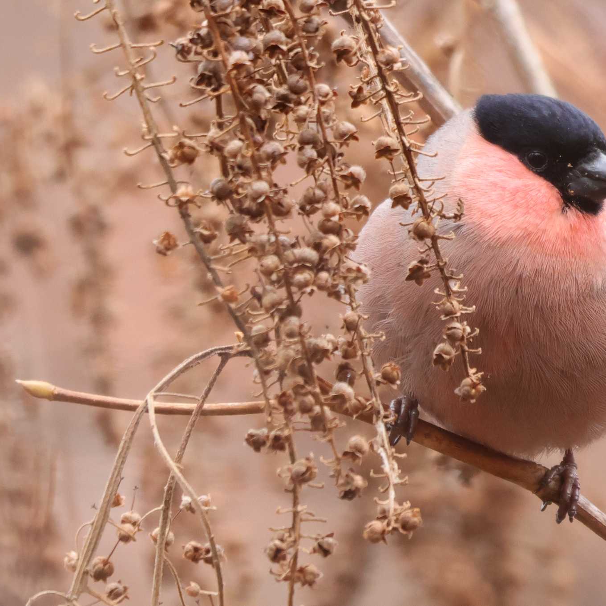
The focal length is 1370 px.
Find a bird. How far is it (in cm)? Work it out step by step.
Location: (534, 287)
Edge pixels: (457, 116), (574, 517)
Size in the image = √((574 - 457)² + (517 - 116)²) = 418 px
True size ≈ 9.6 cm
Depth = focal length × true size / size in the image = 1370 × 9.6 / 418 = 31.5 cm
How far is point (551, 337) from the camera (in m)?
0.304
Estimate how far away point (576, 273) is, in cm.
31.3
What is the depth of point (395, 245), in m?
0.308
